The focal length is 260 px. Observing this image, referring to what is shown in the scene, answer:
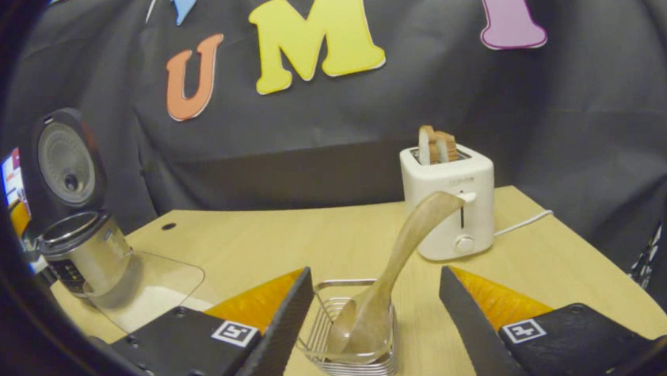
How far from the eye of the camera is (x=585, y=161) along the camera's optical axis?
0.41 metres

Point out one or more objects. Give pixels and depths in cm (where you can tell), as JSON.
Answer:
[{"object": "clear tray", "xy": [156, 289]}, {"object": "toaster", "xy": [480, 222], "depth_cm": 33.9}, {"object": "open rice cooker", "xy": [77, 248]}, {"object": "chopstick holder", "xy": [350, 335]}, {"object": "light wooden spoon", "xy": [390, 272]}]

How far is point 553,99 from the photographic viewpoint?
39.8 centimetres

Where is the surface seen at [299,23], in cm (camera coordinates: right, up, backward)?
(-10.8, 48.0, -55.1)

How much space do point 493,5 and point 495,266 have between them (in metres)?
0.60

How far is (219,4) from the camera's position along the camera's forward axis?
0.64 metres

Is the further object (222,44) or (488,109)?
(222,44)

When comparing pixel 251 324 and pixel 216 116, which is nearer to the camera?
pixel 251 324

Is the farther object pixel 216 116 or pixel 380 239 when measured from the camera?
pixel 216 116

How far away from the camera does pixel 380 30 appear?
19.16 inches

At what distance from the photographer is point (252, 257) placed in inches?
19.37

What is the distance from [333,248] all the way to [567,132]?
1.987ft

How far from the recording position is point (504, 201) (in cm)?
47.5

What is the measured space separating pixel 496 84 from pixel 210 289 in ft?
2.40

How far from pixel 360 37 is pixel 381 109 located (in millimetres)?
204

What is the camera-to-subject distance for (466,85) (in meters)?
0.47

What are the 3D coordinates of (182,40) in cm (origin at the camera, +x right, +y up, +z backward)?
(-63.5, 63.9, -74.3)

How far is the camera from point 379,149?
1.933 feet
